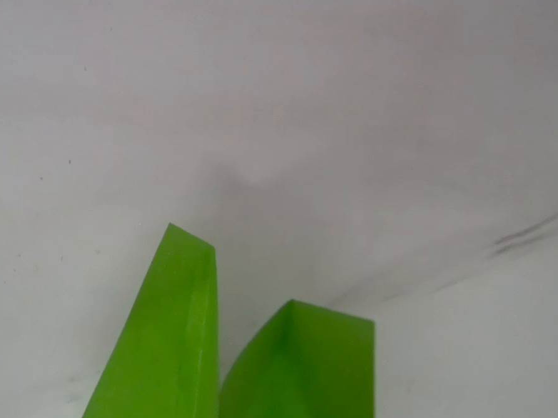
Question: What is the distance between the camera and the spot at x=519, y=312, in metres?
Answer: Estimated at 0.173 m.

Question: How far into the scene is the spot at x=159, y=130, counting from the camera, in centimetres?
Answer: Approximately 16.0 cm.

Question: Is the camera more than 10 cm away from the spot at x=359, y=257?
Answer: yes

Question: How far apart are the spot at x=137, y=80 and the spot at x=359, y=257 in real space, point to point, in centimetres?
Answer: Around 10.7 cm, point to point.

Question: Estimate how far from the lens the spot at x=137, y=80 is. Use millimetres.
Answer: Looks like 159 mm.

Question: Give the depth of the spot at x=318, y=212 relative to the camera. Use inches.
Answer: The depth is 6.5 in.

